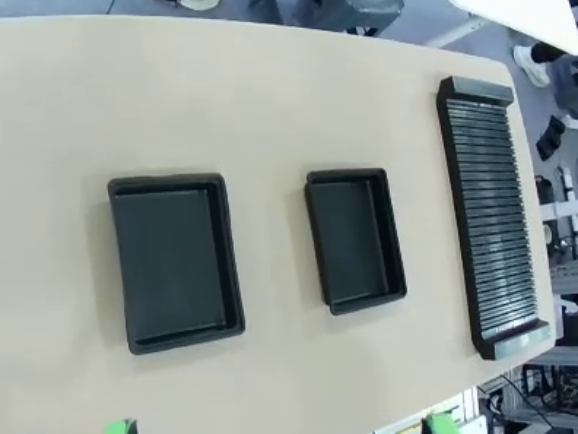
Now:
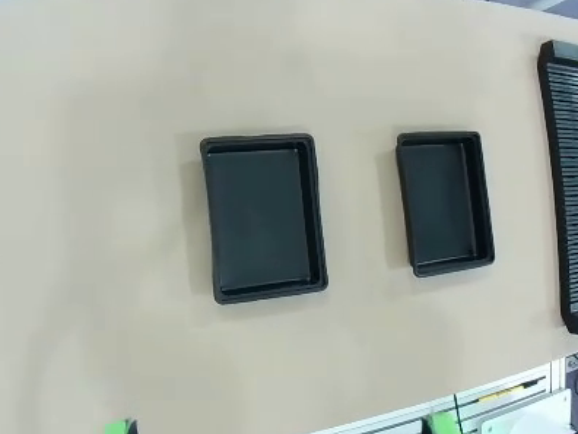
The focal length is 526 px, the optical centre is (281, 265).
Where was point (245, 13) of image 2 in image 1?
[153, 51]
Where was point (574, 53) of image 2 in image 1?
[472, 88]
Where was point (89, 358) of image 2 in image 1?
[1, 419]
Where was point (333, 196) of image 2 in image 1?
[244, 237]
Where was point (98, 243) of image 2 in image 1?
[4, 293]
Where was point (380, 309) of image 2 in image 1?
[297, 350]
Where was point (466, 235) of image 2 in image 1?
[377, 271]
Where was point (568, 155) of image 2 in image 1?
[470, 188]
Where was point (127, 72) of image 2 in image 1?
[33, 109]
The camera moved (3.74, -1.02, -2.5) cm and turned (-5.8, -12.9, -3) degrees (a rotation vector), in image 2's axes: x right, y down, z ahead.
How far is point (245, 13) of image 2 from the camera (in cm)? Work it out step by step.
Same point in image 1: (153, 51)
Lens distortion: too large to triangulate
Depth by eye ≈ 61.6 cm
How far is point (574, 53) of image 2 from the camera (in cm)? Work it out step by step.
Same point in image 1: (472, 88)
Lens distortion: too large to triangulate
Depth by eye ≈ 72.6 cm
